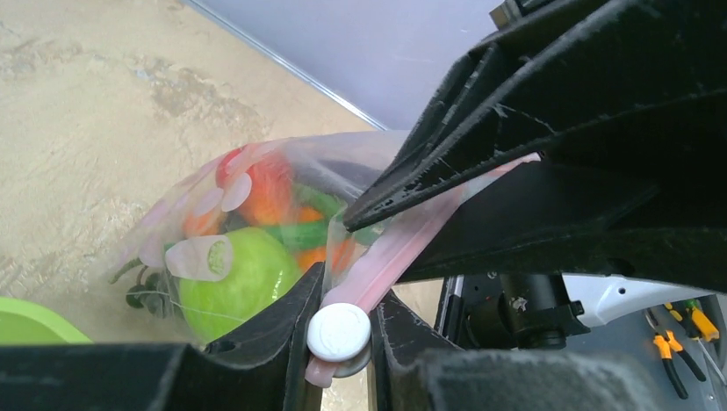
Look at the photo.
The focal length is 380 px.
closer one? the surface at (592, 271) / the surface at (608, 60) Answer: The surface at (608, 60)
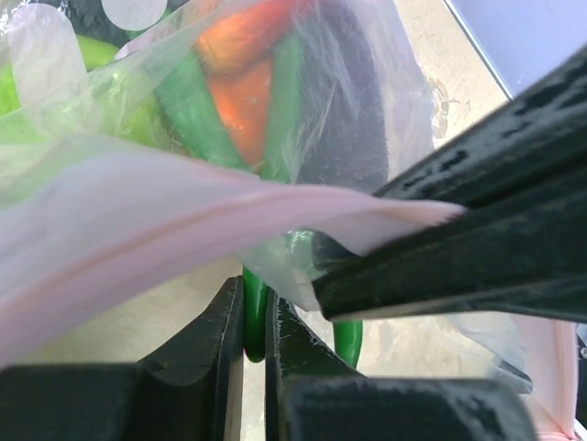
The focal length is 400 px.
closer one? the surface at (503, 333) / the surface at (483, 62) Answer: The surface at (503, 333)
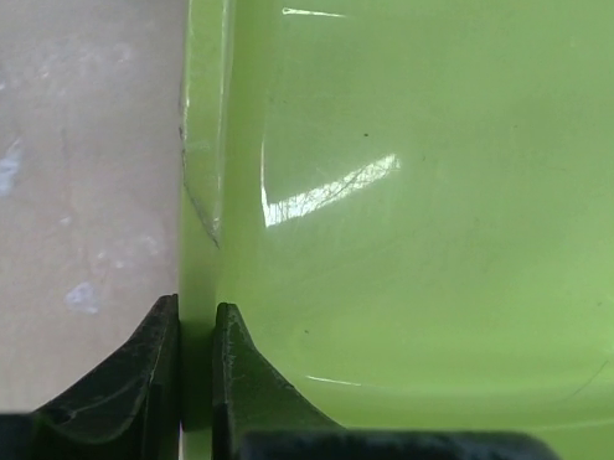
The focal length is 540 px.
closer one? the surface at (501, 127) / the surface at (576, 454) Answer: The surface at (501, 127)
